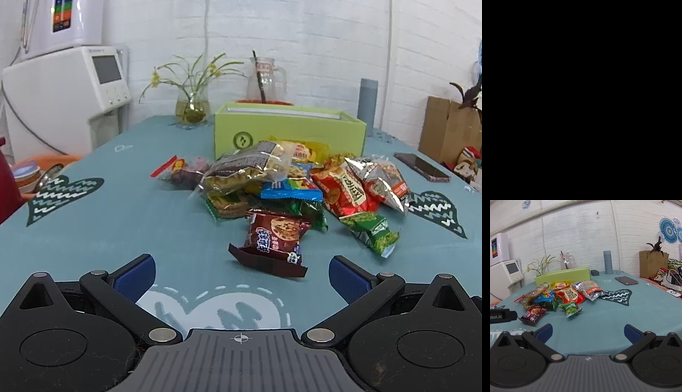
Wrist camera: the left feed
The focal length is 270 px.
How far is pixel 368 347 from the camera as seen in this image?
2.05 inches

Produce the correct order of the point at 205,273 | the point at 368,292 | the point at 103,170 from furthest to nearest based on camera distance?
the point at 103,170, the point at 205,273, the point at 368,292

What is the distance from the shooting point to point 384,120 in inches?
36.17

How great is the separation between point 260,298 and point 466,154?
3.460ft

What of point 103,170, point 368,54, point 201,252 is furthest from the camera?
point 368,54

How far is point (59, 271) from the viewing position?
21.9cm

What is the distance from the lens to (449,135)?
0.779 m

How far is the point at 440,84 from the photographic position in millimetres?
830

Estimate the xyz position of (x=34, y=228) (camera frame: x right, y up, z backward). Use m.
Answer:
(-0.275, -0.043, -0.278)

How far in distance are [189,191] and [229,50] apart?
66.7 centimetres

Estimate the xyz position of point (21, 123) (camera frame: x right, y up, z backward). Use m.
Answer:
(-0.777, 0.254, -0.687)

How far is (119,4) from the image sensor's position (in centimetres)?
73.5

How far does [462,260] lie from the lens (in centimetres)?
24.1

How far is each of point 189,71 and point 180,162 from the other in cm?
59.8

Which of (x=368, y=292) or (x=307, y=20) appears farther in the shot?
(x=307, y=20)

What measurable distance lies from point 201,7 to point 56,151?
69.8cm

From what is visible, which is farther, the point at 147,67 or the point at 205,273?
the point at 147,67

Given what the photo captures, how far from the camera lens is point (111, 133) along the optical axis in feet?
2.870

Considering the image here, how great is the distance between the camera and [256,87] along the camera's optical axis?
821mm

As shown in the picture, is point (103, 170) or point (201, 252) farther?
point (103, 170)

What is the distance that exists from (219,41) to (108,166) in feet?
2.010

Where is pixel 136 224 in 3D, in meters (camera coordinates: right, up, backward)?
(-0.127, -0.034, -0.305)

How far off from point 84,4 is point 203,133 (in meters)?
0.587
